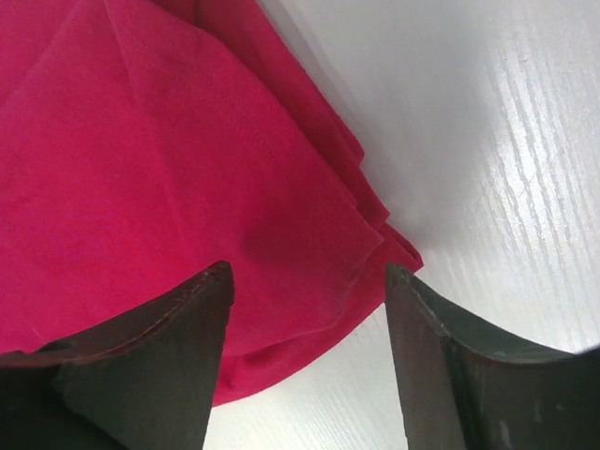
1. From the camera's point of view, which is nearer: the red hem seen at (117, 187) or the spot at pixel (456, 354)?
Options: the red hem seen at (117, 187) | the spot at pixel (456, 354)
the spot at pixel (456, 354)
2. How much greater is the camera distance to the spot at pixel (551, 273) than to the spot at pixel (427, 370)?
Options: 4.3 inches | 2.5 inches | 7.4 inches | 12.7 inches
2.5 inches
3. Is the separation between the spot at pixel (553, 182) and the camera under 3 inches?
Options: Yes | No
No
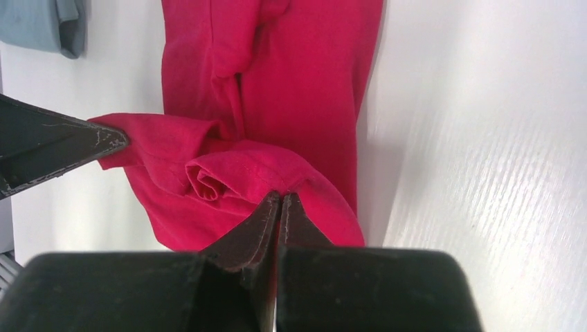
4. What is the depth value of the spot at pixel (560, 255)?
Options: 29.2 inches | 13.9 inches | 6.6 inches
6.6 inches
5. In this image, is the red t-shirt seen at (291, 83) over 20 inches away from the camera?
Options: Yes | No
No
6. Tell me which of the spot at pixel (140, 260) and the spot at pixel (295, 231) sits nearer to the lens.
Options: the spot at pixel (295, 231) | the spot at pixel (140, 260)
the spot at pixel (140, 260)
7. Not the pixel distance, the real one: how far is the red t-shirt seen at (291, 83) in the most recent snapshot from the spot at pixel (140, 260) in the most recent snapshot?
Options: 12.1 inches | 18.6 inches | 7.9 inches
7.9 inches
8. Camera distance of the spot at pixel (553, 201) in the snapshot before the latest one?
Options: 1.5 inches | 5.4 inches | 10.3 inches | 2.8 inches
5.4 inches
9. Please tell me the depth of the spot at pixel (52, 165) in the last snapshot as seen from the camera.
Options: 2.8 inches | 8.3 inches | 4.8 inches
8.3 inches
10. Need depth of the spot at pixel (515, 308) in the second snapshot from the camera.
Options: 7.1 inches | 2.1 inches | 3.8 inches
7.1 inches
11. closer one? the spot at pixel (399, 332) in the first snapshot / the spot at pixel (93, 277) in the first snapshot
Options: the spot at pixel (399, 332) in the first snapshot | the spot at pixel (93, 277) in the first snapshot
the spot at pixel (399, 332) in the first snapshot
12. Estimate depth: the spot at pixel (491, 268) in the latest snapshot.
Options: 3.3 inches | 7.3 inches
7.3 inches
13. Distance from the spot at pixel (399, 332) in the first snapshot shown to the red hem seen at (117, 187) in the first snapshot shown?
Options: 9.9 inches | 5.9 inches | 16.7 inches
5.9 inches
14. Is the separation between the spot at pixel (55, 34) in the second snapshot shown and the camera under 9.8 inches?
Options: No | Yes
No
